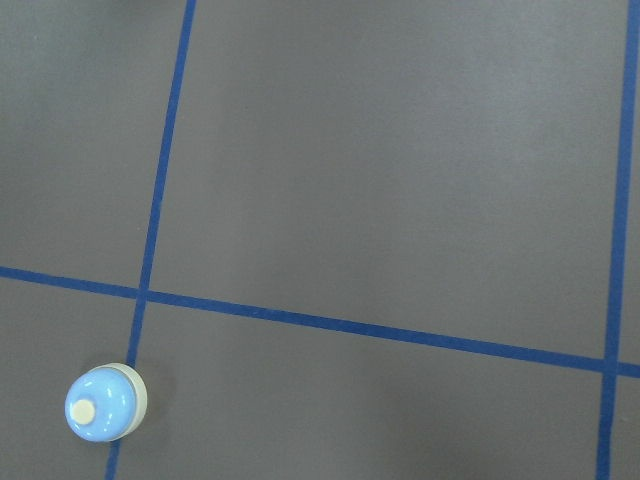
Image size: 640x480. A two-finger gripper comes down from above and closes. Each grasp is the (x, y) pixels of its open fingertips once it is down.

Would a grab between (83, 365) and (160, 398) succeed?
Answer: Yes

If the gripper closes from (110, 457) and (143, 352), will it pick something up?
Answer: Yes

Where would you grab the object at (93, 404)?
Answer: [[101, 353], [128, 447]]

